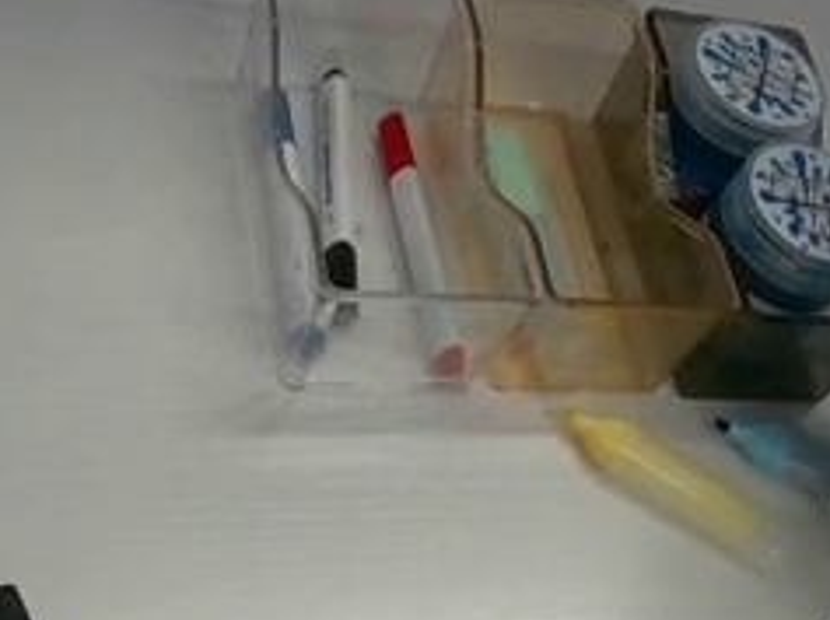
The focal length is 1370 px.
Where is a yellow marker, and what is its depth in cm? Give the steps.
Location: (677, 488)
Edge pixels: (564, 416), (775, 548)
Size in pixels = √((775 − 564)² + (548 − 416)²) = 249 px
True size ≈ 9.7 cm
Depth = focal length × true size / size in pixels = 1370 × 9.7 / 249 = 53.4 cm
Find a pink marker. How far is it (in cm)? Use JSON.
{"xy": [397, 159], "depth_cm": 56.2}
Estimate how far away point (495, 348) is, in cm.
50.2
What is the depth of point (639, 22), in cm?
57.7
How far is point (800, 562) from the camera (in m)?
0.540
